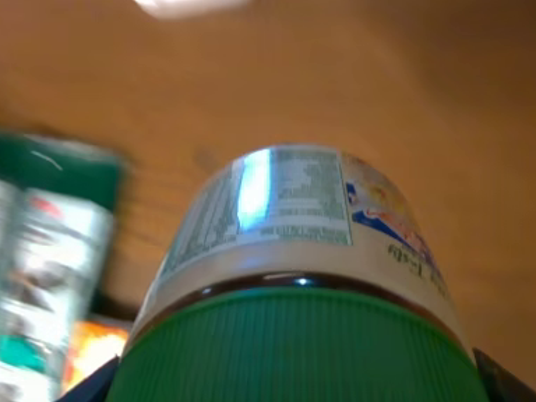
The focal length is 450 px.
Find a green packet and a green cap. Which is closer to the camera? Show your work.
Green packet: at (27, 231), depth ≈ 36.1 cm
Green cap: at (289, 383), depth ≈ 5.5 cm
Compare the depths: 5.5 < 36.1
Answer: green cap
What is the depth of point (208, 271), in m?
0.074
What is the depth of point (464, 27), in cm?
32.0
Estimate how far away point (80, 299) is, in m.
0.347
